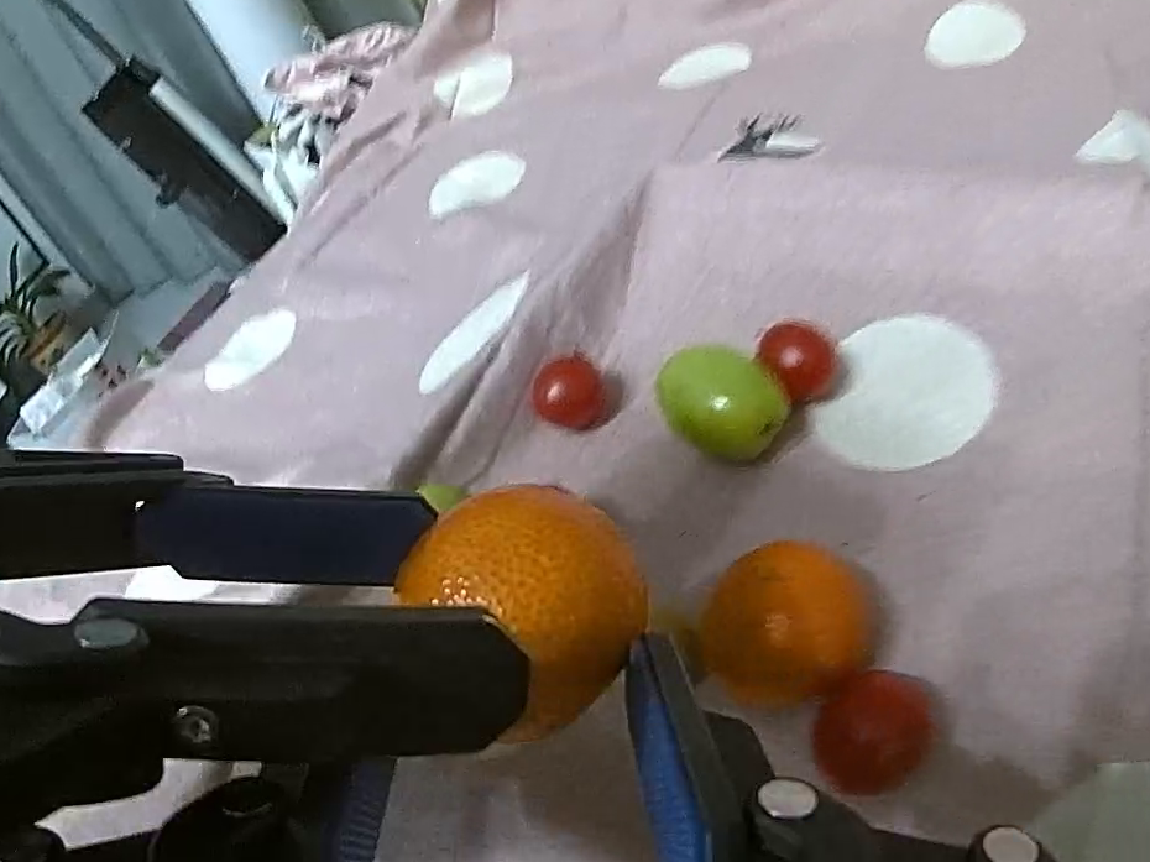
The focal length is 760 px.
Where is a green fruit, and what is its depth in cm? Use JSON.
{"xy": [720, 400], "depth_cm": 23.5}
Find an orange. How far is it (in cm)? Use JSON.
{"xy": [534, 555], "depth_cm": 11.8}
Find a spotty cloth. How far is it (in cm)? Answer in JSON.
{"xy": [1071, 87], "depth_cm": 29.6}
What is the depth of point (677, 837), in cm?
8.0
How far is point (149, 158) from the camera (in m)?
1.230
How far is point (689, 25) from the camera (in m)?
0.515
